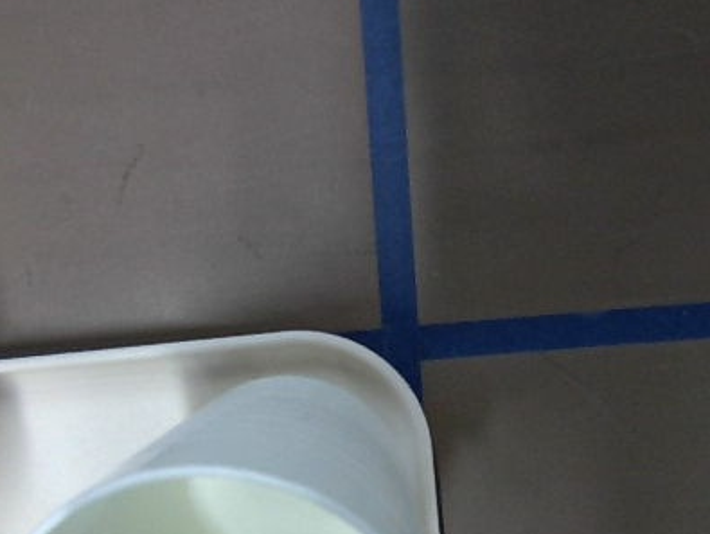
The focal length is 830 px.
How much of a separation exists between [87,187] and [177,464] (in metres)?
0.12

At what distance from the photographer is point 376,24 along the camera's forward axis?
0.23 m

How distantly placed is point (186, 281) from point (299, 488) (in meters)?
0.12

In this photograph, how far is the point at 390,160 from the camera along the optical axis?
0.24m

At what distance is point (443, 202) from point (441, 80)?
0.03 metres

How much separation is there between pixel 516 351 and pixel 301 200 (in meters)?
0.08

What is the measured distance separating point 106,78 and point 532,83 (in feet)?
0.39

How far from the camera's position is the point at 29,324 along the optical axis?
246 mm

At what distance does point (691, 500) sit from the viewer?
0.25 meters

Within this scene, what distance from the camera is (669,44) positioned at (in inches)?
9.19

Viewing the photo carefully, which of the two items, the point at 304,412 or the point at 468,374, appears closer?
the point at 304,412

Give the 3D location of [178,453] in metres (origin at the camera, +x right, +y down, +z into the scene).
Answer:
(-0.032, 0.034, 0.149)

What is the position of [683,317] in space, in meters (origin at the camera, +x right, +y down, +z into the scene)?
(0.096, 0.015, 0.241)

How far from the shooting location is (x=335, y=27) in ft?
0.77

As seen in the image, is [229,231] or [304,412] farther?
[229,231]

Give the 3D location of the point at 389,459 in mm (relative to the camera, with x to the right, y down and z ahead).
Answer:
(8, 46, 194)

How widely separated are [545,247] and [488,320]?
0.03 m

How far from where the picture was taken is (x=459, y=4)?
0.23 metres

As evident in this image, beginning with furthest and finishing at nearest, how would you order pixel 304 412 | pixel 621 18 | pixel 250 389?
pixel 621 18
pixel 250 389
pixel 304 412

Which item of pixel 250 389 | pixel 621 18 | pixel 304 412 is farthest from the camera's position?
pixel 621 18

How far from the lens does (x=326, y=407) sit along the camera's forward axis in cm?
19.9

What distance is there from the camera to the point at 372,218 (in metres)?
0.24
